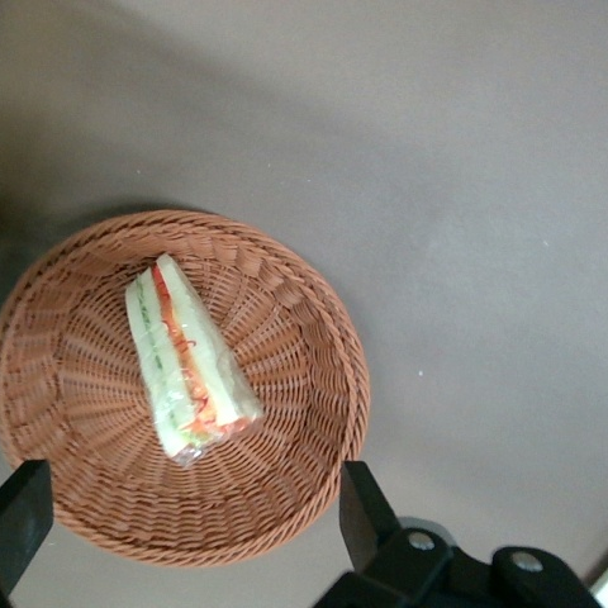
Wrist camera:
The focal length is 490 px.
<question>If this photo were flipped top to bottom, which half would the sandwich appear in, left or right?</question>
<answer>Left</answer>
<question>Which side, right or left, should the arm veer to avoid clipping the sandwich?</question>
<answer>Right</answer>
